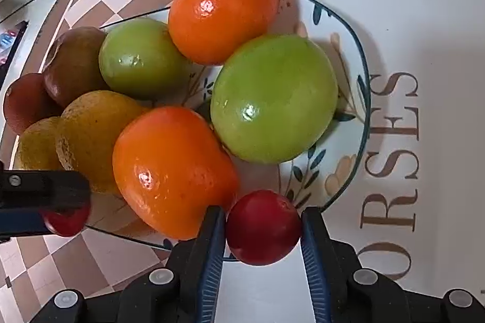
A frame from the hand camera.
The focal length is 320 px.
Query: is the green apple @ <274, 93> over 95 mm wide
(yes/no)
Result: no
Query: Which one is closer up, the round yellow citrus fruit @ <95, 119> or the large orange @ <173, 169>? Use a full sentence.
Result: Of the round yellow citrus fruit @ <95, 119> and the large orange @ <173, 169>, the lower depth value goes to the large orange.
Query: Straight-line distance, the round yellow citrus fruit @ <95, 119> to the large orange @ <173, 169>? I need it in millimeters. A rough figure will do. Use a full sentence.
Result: The distance separating the round yellow citrus fruit @ <95, 119> and the large orange @ <173, 169> is roughly 63 mm.
